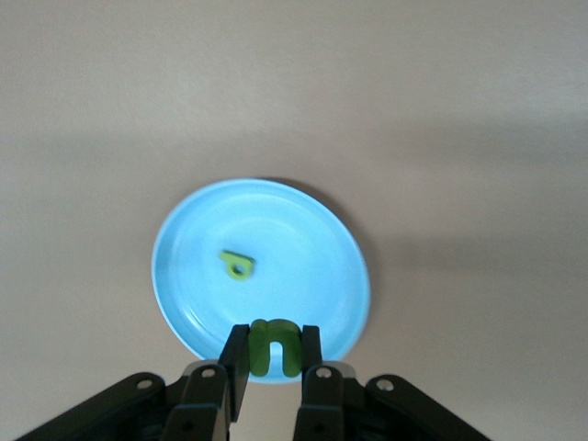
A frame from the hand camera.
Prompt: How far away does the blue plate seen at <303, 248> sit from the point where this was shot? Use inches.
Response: About 12.7 in

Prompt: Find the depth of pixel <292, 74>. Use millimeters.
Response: About 288 mm

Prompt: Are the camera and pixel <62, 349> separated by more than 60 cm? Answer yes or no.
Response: No

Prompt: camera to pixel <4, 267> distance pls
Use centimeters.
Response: About 39.1 cm

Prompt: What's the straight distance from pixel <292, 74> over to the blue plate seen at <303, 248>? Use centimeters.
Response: About 14.8 cm

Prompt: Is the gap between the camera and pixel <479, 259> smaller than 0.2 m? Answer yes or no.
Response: No

